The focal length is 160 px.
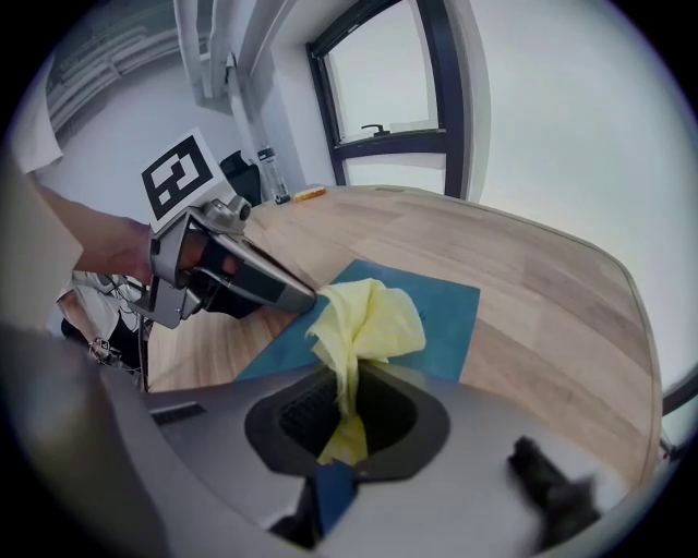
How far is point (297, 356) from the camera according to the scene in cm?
12.7

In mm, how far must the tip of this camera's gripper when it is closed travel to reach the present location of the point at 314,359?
38

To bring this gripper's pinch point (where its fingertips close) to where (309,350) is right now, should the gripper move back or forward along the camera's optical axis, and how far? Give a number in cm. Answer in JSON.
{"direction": "forward", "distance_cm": 2.3}

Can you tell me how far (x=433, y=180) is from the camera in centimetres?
70.0

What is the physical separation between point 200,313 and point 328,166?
4.215 ft

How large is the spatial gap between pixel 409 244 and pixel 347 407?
0.21 metres

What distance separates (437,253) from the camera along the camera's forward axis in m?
0.21

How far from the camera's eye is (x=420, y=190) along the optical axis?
45.4 cm

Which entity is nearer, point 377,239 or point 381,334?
point 381,334

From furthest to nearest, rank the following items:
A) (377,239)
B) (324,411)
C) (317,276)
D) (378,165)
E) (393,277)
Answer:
1. (378,165)
2. (377,239)
3. (317,276)
4. (393,277)
5. (324,411)

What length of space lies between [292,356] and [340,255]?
0.16 m

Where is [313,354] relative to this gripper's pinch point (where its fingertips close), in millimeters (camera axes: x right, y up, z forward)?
(-25, -11, 23)

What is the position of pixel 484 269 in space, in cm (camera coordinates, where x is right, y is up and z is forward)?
(16.1, 1.1, 16.9)

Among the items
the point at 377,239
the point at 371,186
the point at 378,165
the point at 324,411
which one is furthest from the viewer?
the point at 378,165

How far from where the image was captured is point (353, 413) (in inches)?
3.69

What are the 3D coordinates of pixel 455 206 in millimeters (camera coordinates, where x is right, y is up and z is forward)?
(234, 164, 321)

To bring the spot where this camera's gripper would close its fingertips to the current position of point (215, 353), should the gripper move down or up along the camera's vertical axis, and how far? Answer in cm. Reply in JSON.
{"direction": "down", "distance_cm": 3.3}

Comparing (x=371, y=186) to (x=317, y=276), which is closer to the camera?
(x=317, y=276)

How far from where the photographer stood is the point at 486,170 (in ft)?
1.63

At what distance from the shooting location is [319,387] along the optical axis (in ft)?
0.23

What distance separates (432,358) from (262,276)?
0.459 feet

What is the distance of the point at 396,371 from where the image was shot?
0.08 metres

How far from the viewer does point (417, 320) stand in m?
0.11

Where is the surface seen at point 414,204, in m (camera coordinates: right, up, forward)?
(0.150, 0.177, 0.360)

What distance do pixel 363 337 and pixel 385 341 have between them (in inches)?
0.57

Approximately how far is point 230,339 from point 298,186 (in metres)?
1.35

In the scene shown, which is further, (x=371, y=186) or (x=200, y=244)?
(x=371, y=186)
